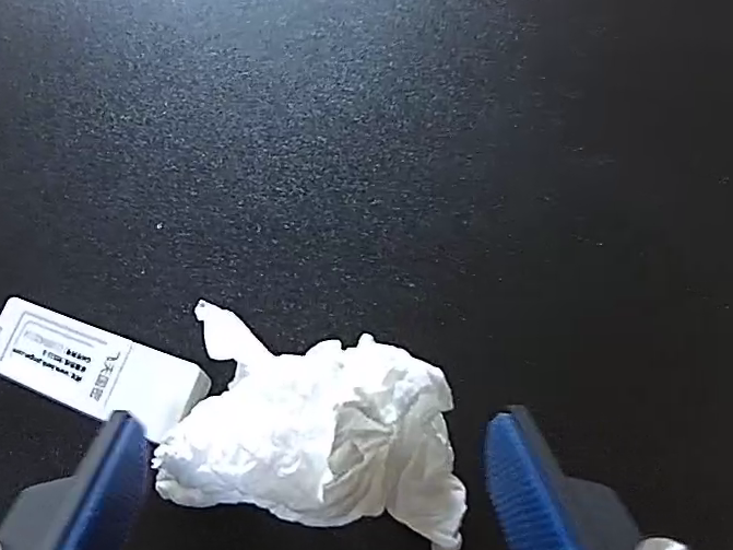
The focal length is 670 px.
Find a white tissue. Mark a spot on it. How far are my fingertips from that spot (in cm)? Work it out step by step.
Where the fingertips would meet: at (317, 443), depth: about 12.9 cm
White tissue: at (334, 433), depth: about 10.9 cm
Ahead = object depth - fingertip depth = 10.9 - 12.9 = -2.0 cm
Right of the fingertips: about 0.3 cm
Down from the fingertips: about -0.7 cm
Distance = sqrt(ahead^2 + right^2 + down^2) = sqrt((-2.0)^2 + 0.3^2 + (-0.7)^2) = 2.1 cm
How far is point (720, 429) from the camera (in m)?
0.127
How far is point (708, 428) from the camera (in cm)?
12.8
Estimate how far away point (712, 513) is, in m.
0.119
